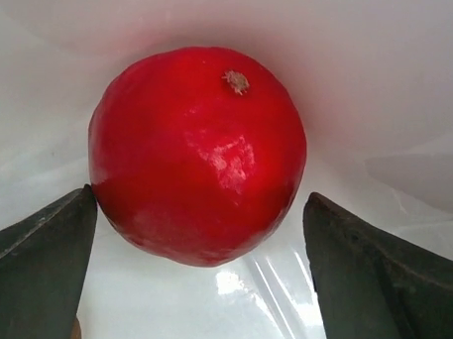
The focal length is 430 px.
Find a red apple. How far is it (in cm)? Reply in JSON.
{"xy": [197, 144], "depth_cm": 12.5}
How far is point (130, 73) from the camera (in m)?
0.141
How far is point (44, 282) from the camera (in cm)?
10.4
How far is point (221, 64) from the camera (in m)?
0.138
